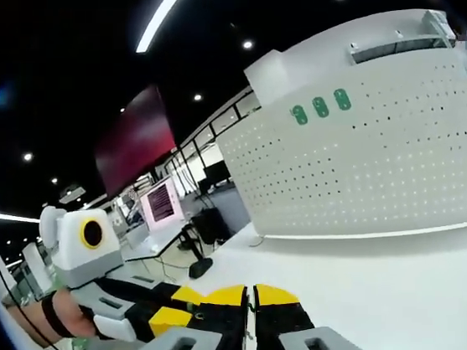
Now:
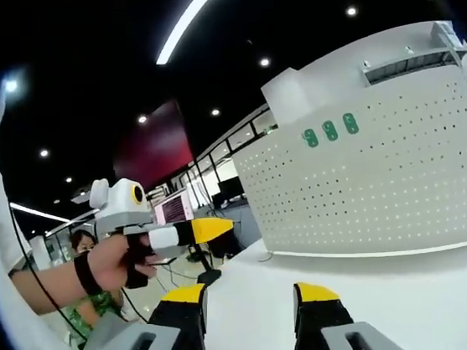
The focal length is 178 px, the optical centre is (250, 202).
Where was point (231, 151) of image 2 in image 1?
[215, 135]
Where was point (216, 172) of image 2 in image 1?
[201, 158]
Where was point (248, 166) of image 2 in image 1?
[233, 147]
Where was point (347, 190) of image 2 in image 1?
[340, 169]
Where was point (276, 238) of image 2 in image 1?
[266, 221]
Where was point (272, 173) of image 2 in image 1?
[259, 154]
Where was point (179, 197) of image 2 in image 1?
[164, 185]
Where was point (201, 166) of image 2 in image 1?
[186, 152]
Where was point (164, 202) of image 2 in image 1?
[150, 192]
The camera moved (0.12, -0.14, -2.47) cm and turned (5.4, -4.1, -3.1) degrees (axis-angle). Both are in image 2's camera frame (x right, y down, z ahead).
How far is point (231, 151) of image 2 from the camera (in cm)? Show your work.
Same point in image 1: (215, 135)
Lens distortion: too large to triangulate
Depth by eye: about 475.1 cm
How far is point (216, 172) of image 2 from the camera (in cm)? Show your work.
Same point in image 1: (201, 158)
Lens distortion: small
With the camera's turn undone = (201, 158) rotated by (-5.4, 4.1, 3.1) degrees = (217, 174)
Disparity in y = 174 - 172 = 2 px, too small to triangulate
Depth by eye: about 529.0 cm
